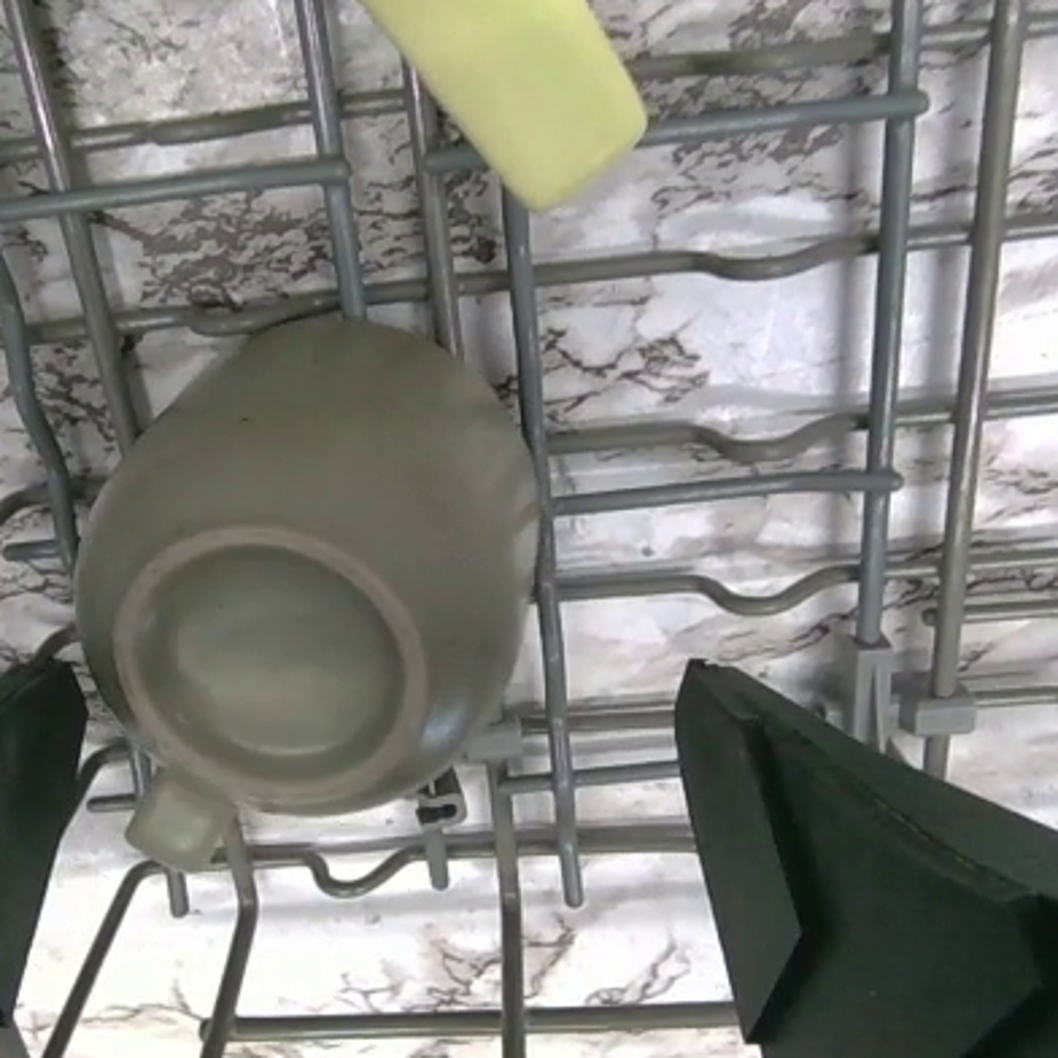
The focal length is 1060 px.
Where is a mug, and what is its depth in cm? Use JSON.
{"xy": [303, 581], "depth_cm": 13.2}
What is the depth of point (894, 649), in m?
0.202
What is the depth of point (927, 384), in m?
0.177
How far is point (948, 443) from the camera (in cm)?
18.3
